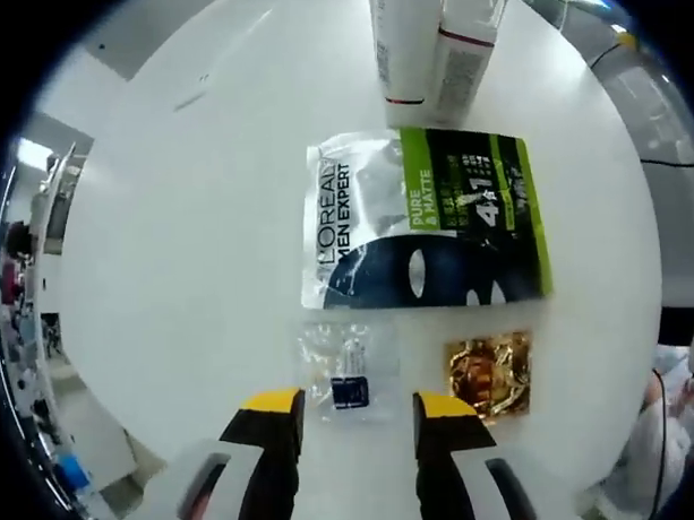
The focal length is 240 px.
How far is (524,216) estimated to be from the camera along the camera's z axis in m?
0.125

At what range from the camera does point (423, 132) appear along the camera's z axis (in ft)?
0.466

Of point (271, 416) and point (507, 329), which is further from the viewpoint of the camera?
point (507, 329)

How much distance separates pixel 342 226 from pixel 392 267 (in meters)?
0.038

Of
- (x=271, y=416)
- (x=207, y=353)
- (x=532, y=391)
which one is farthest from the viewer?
(x=207, y=353)

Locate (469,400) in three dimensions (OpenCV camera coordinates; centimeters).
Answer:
(7.7, 8.8, 11.8)

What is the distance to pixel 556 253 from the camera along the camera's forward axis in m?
0.122

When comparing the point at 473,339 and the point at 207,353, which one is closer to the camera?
the point at 473,339

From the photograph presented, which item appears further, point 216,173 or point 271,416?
point 216,173

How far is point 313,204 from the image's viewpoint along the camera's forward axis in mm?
153

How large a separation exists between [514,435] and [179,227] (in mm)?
321

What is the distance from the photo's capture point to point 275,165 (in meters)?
0.163

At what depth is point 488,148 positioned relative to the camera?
0.437 ft

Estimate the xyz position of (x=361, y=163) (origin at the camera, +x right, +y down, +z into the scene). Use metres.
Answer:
(0.009, -0.064, 0.150)

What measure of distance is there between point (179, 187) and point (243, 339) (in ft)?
0.518

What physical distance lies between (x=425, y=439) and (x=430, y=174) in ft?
0.462

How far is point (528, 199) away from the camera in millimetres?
126

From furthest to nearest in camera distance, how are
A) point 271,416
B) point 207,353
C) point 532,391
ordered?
point 207,353 > point 532,391 > point 271,416

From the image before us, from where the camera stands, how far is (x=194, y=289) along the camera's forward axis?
16.2 cm

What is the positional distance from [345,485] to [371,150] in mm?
248

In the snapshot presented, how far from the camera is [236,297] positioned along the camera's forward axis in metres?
0.154

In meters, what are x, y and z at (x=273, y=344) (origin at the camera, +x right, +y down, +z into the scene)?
(-0.049, 0.054, 0.145)

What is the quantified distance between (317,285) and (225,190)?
110 mm
